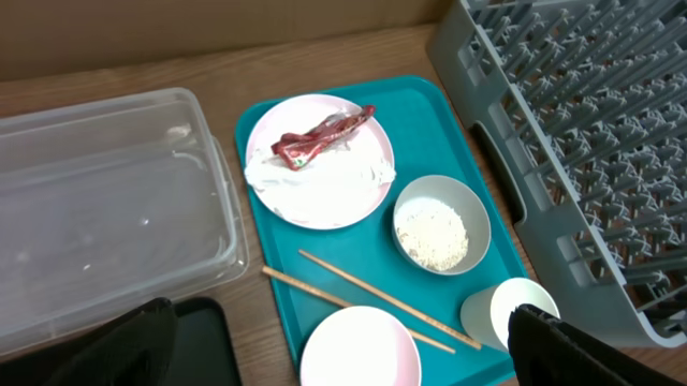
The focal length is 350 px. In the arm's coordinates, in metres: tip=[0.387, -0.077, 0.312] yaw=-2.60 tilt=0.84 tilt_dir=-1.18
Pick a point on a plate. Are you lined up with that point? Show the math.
Plate: at (361, 350)
Spot straight below the gripper: (294, 325)
Error right in the picture ≈ 0.073 m
Error up in the picture ≈ -0.023 m
Picture right, in the arm's axes = (cos(yaw), sin(yaw)) = (cos(-2.60), sin(-2.60)) = (-0.857, -0.516)
Picture up, in the arm's axes = (-sin(yaw), cos(yaw)) = (0.516, -0.857)
Move = error right · picture right + error up · picture up = 0.073 · (-0.857, -0.516) + (-0.023) · (0.516, -0.857) = (-0.074, -0.018) m
New position = tip + move = (0.387, -0.077) + (-0.074, -0.018) = (0.313, -0.095) m
Length of the move = √((-0.074)² + (-0.018)²) = 0.076 m
Lined up (within 0.02 m)? 0.076 ≥ 0.02, so no
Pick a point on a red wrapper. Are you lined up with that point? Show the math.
Red wrapper: at (296, 148)
Spot straight below the gripper: (294, 325)
Error right in the picture ≈ -0.011 m
Error up in the picture ≈ 0.196 m
Picture right, in the arm's axes = (cos(yaw), sin(yaw)) = (cos(-2.60), sin(-2.60)) = (-0.857, -0.516)
Picture up, in the arm's axes = (-sin(yaw), cos(yaw)) = (0.516, -0.857)
Move = error right · picture right + error up · picture up = -0.011 · (-0.857, -0.516) + 0.196 · (0.516, -0.857) = (0.111, -0.162) m
New position = tip + move = (0.387, -0.077) + (0.111, -0.162) = (0.498, -0.239) m
Length of the move = √(0.111² + (-0.162)²) = 0.196 m
Lined up (within 0.02 m)? 0.196 ≥ 0.02, so no
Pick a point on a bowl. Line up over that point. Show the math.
Bowl: at (440, 188)
Spot straight below the gripper: (294, 325)
Error right in the picture ≈ 0.172 m
Error up in the picture ≈ 0.166 m
Picture right, in the arm's axes = (cos(yaw), sin(yaw)) = (cos(-2.60), sin(-2.60)) = (-0.857, -0.516)
Picture up, in the arm's axes = (-sin(yaw), cos(yaw)) = (0.516, -0.857)
Move = error right · picture right + error up · picture up = 0.172 · (-0.857, -0.516) + 0.166 · (0.516, -0.857) = (-0.062, -0.231) m
New position = tip + move = (0.387, -0.077) + (-0.062, -0.231) = (0.325, -0.308) m
Length of the move = √((-0.062)² + (-0.231)²) = 0.239 m
Lined up already (within 0.02 m)? 0.239 ≥ 0.02, so no
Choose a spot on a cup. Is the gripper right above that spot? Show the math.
Cup: at (487, 307)
Spot straight below the gripper: (294, 325)
Error right in the picture ≈ 0.190 m
Error up in the picture ≈ 0.020 m
Picture right, in the arm's axes = (cos(yaw), sin(yaw)) = (cos(-2.60), sin(-2.60)) = (-0.857, -0.516)
Picture up, in the arm's axes = (-sin(yaw), cos(yaw)) = (0.516, -0.857)
Move = error right · picture right + error up · picture up = 0.190 · (-0.857, -0.516) + 0.020 · (0.516, -0.857) = (-0.153, -0.115) m
New position = tip + move = (0.387, -0.077) + (-0.153, -0.115) = (0.234, -0.192) m
Length of the move = √((-0.153)² + (-0.115)²) = 0.191 m
Lined up (within 0.02 m)? 0.191 ≥ 0.02, so no
